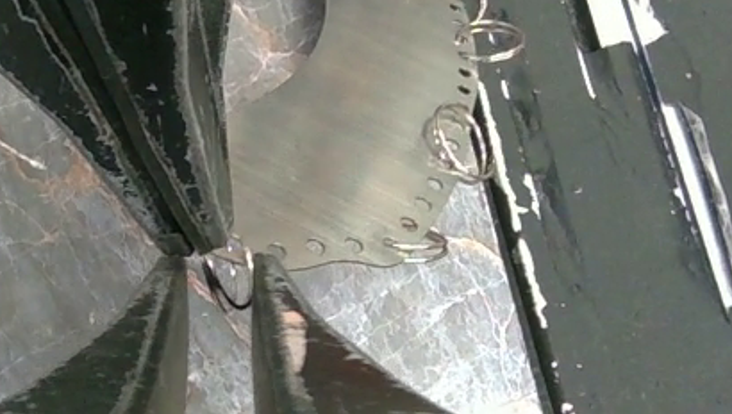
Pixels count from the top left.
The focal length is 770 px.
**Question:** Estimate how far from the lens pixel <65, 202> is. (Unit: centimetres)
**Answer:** Approx. 24.8 cm

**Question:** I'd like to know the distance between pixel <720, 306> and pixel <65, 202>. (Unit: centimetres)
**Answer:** Approx. 22.1 cm

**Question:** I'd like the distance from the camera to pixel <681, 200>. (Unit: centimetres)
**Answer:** Approx. 28.5 cm

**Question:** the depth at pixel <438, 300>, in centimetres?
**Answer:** Approx. 26.7 cm

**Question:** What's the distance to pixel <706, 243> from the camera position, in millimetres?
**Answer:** Approx. 281 mm

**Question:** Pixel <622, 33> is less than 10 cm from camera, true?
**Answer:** No

